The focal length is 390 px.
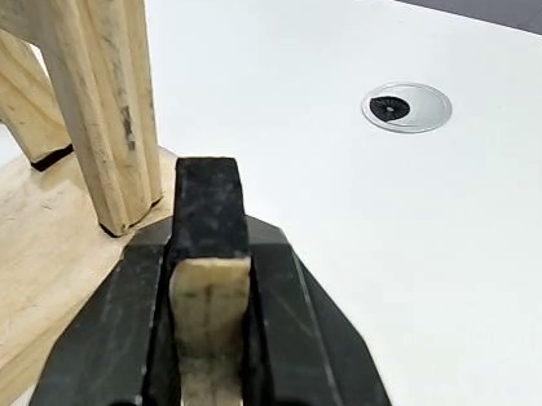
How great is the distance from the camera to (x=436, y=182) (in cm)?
25.9

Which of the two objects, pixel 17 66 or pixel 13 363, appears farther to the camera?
pixel 17 66

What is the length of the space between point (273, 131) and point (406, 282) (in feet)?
0.473

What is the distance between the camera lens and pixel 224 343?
0.237 feet

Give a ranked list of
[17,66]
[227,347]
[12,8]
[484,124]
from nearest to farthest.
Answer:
[227,347], [12,8], [17,66], [484,124]

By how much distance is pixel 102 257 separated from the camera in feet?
0.657

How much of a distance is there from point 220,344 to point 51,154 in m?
0.228

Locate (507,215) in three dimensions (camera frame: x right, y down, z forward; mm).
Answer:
(130, 7, 241)

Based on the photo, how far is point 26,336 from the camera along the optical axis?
173 millimetres

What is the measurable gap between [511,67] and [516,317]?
20.9cm

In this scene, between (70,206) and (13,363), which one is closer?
(13,363)

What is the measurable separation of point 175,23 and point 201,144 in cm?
20.7

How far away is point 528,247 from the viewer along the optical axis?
0.227 m

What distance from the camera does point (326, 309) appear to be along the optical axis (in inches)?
2.67

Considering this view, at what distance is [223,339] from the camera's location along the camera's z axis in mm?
72

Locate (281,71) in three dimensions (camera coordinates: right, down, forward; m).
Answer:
(0.008, -0.116, 0.351)

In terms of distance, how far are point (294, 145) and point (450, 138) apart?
10.2 cm

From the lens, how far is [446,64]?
33.6 cm

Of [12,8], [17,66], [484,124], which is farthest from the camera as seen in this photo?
[484,124]

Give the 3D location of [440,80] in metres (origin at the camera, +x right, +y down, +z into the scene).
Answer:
(0.127, -0.094, 0.323)

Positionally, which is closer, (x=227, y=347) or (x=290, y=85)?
(x=227, y=347)

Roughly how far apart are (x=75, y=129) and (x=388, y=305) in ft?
0.560

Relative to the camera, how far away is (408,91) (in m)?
0.319
